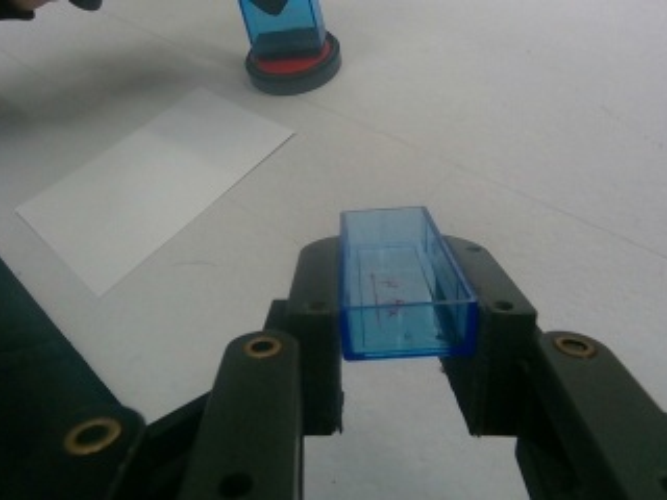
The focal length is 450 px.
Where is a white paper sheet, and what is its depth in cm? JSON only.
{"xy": [117, 207], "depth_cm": 26.9}
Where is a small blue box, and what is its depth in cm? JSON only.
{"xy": [388, 313], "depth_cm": 7.9}
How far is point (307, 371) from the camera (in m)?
0.077
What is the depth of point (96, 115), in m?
0.330
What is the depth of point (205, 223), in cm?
25.1
